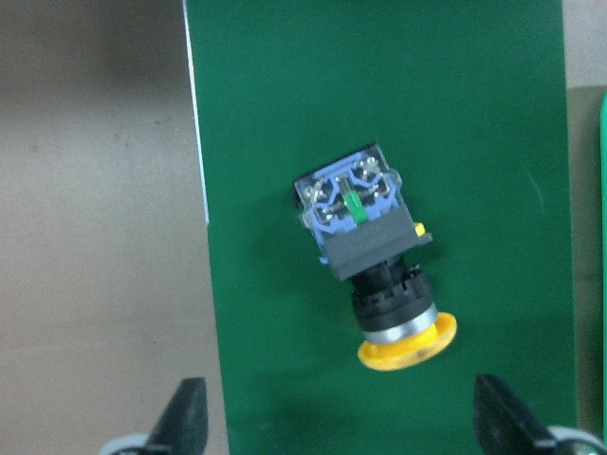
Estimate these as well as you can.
Question: Camera distance of the surface at x=94, y=336?
Answer: 24.8 centimeters

Question: Camera distance of the surface at x=156, y=86?
Answer: 23.8 centimeters

Question: Camera distance of the surface at x=370, y=364?
Answer: 15.7 centimeters

Question: Camera distance of the surface at x=197, y=54?
Answer: 16.3 centimeters

Question: Camera distance of the surface at x=329, y=185?
Answer: 15.6 centimeters

Question: Camera distance of the surface at x=588, y=30?
Answer: 24.2 centimeters

